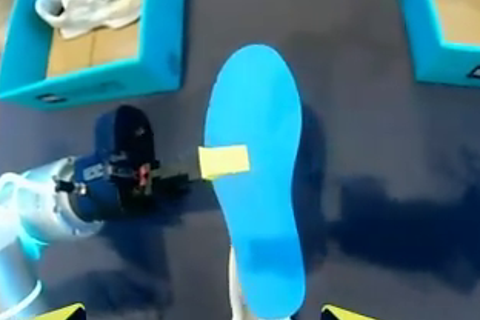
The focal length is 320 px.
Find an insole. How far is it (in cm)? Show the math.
Position in the image: (253, 108)
Edge pixels: (213, 183), (292, 181)
Size in pixels = √((292 - 213)² + (183 - 181)²) = 79 px
Physical size ≈ 6.7 cm
Distance from the camera = focal length × physical size / size in pixels = 320 × 6.7 / 79 = 27.1 cm
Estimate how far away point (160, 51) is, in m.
0.478
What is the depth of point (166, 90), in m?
0.557
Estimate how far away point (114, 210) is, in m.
0.303
